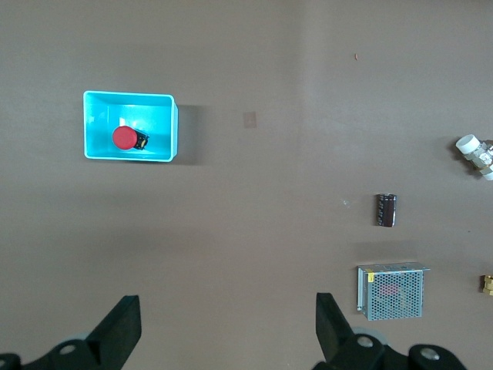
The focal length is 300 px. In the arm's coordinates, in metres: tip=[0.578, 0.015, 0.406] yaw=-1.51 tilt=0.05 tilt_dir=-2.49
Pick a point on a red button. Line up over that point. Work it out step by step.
Red button: pixel (125, 139)
Where the gripper would land: (237, 192)
Gap right in the picture ≈ -0.178 m
Gap up in the picture ≈ 0.102 m
Picture right, in the arm's axes = (cos(yaw), sin(yaw)) = (cos(-1.51), sin(-1.51)) = (0.061, -0.998)
Picture up, in the arm's axes = (-sin(yaw), cos(yaw)) = (0.998, 0.061)
Move = gap right × picture right + gap up × picture up = -0.178 × (0.061, -0.998) + 0.102 × (0.998, 0.061) = (0.091, 0.184) m
Target = tip + move = (0.578, 0.015) + (0.091, 0.184) = (0.669, 0.199) m
Distance to move = √(0.091² + 0.184²) = 0.205 m
Lined up before moving (within 0.02 m)? 0.205 ≥ 0.02, so no
